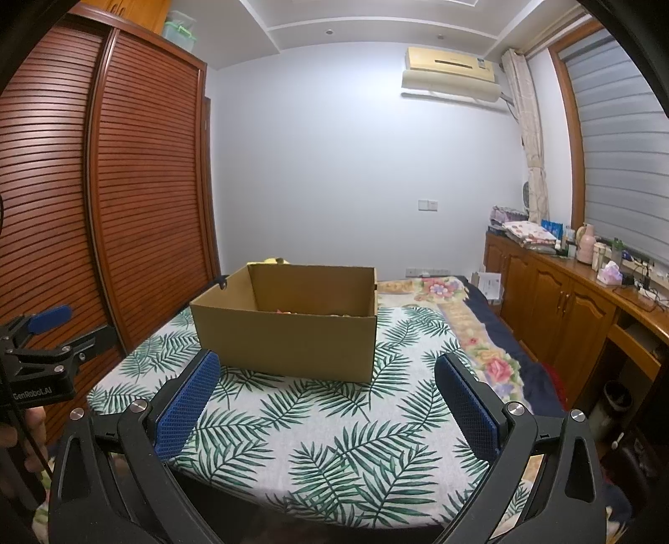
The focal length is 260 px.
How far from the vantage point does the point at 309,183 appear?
2.11 metres

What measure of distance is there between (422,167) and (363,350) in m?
2.03

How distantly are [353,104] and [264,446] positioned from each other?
91.02 inches

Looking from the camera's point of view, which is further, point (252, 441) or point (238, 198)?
point (238, 198)

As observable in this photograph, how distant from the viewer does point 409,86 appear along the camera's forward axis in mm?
1625

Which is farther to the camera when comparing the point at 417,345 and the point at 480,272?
the point at 480,272

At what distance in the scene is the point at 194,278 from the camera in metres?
1.24

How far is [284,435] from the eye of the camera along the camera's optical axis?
289mm

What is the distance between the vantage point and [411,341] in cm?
49.3

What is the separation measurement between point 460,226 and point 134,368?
2.38 metres

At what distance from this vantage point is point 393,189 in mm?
2041

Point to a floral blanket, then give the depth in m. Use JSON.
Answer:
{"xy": [473, 331], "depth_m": 0.963}

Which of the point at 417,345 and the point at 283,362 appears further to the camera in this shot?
the point at 417,345

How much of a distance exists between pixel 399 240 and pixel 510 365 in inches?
63.48

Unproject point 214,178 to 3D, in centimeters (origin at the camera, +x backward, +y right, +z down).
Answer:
(-218.6, -109.9, -95.1)

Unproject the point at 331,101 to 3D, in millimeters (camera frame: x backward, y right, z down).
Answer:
(-1838, 28, -1504)

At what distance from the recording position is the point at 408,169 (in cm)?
196.2

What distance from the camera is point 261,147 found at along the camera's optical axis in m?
2.04
